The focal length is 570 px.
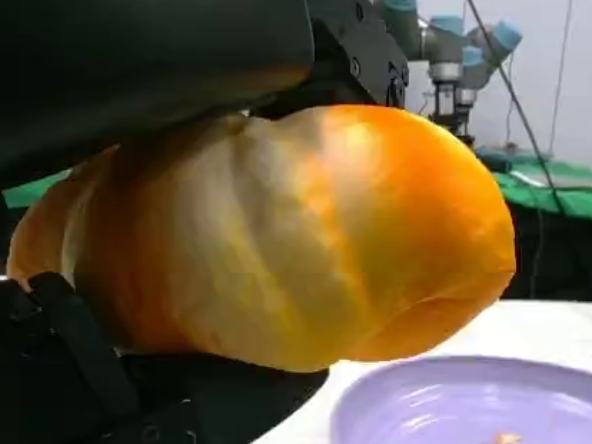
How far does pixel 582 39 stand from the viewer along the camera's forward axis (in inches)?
78.30

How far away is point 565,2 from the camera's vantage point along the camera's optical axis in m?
1.97

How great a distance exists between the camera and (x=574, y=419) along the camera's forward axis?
0.30m

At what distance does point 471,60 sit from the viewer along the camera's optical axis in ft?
4.28

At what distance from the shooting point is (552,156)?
2.08 meters

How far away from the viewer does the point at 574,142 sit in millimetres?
2054

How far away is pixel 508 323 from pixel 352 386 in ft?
0.87

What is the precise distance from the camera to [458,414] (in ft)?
1.00

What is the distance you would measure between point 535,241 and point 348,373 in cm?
55.5

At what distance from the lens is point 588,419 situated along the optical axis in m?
0.30

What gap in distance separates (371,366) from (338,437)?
0.508 ft

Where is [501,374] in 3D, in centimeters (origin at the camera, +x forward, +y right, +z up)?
(33.0, 12.3, -9.2)

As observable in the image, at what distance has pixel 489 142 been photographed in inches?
80.47

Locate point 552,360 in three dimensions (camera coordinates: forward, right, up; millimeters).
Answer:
(409, 191, -104)

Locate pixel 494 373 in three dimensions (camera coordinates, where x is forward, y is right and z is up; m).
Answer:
(0.331, 0.119, -0.091)
